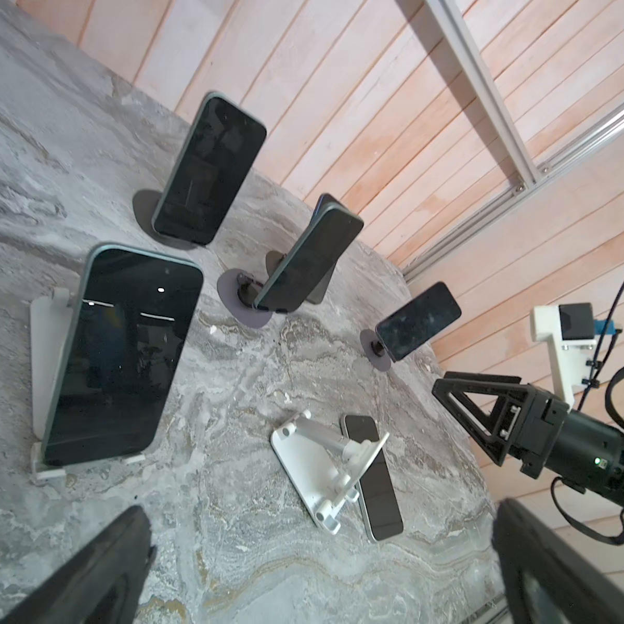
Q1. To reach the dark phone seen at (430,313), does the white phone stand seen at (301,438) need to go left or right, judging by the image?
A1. right

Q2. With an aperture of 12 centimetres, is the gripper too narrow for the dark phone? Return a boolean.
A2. false

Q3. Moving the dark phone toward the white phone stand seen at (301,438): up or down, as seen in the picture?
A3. down

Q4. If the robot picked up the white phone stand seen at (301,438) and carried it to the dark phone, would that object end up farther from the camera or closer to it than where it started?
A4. farther

